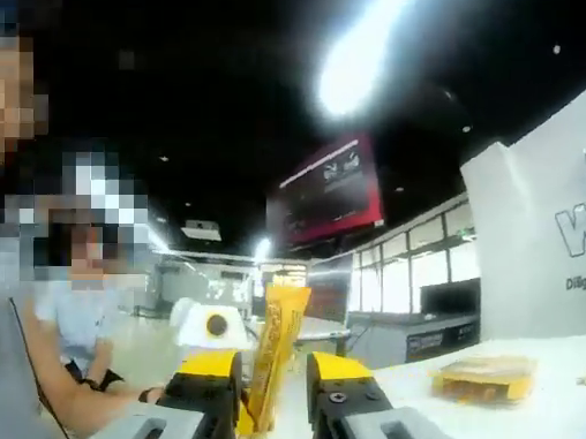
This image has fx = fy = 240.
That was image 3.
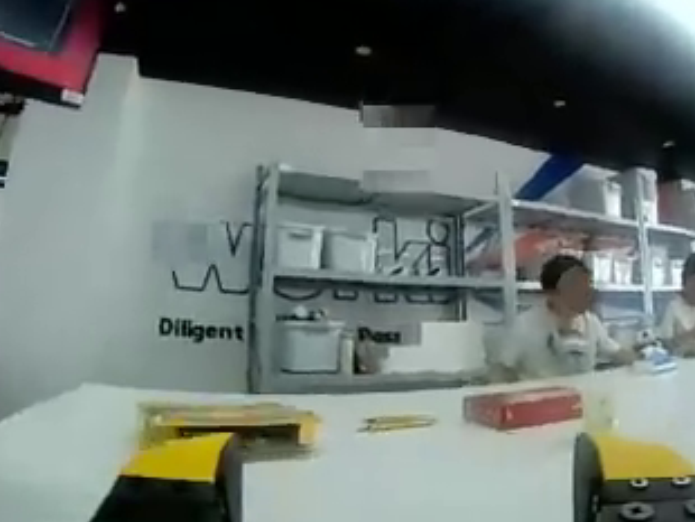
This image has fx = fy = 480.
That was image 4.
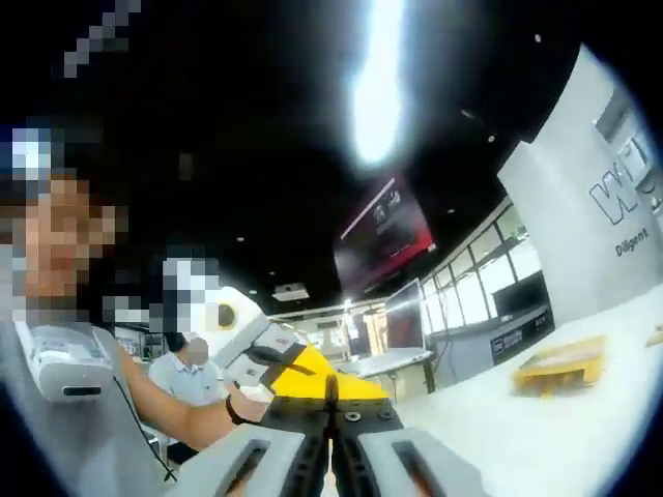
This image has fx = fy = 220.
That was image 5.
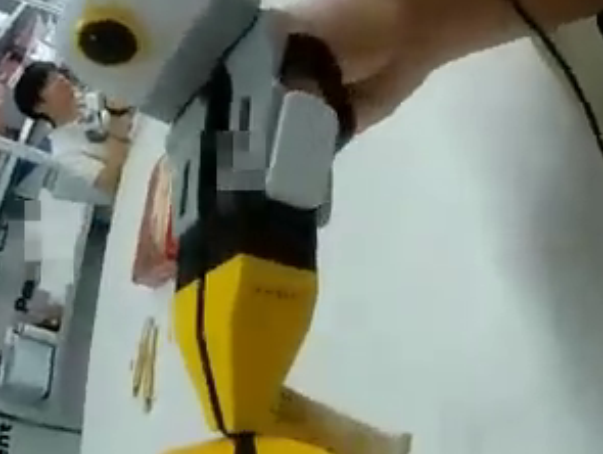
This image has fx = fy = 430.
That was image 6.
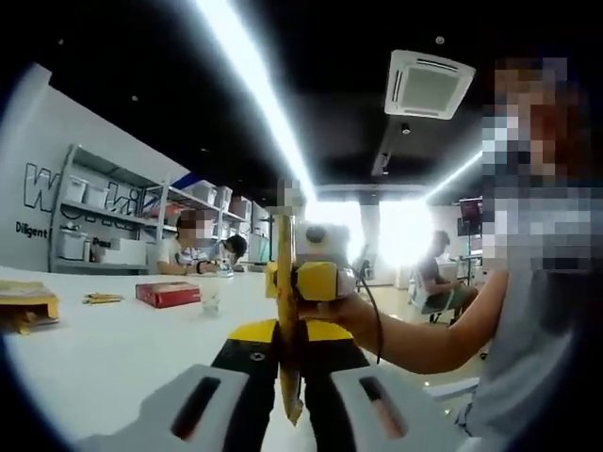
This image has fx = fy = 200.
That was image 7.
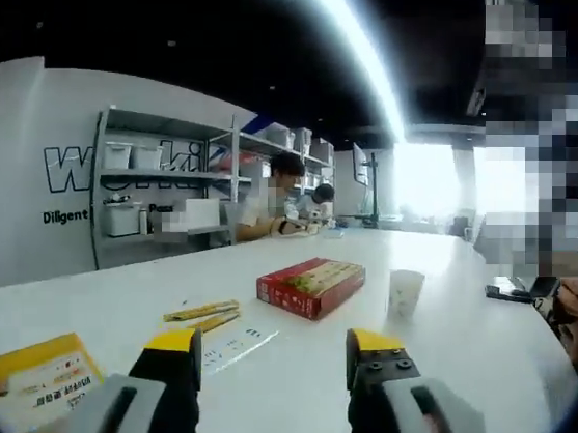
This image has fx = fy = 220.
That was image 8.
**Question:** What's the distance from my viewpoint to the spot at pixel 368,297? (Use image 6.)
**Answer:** It's about 1.1 feet away.

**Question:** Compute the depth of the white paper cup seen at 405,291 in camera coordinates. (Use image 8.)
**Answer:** Approximately 1.1 feet.

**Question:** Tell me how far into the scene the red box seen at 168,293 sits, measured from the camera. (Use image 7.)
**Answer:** Approximately 1.6 feet.

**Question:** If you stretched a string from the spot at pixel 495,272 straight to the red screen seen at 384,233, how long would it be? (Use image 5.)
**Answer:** My estimate is 12.5 feet.

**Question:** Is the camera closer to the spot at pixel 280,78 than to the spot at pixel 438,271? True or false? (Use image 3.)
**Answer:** True

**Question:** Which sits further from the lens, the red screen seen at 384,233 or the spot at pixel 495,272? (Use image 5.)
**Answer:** That would be the spot at pixel 495,272.

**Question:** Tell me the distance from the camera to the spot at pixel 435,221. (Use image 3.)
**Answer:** Somewhere near 12.6 feet.

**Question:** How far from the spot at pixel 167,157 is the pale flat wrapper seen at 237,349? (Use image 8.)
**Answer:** It comes to 8.4 feet.

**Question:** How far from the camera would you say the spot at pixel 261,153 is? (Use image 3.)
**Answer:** I'd say 8.9 feet.

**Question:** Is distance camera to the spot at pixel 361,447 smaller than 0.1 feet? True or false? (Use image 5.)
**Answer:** False

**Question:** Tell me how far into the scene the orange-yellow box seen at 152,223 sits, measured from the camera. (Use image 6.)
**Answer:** Estimated at 2.4 feet.

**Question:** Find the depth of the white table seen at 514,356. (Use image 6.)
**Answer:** It's 0.7 feet away.

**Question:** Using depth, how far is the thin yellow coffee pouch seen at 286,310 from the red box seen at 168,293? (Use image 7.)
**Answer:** That's roughly 1.9 feet.

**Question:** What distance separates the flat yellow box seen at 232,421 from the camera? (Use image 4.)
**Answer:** Close to 1.9 feet.

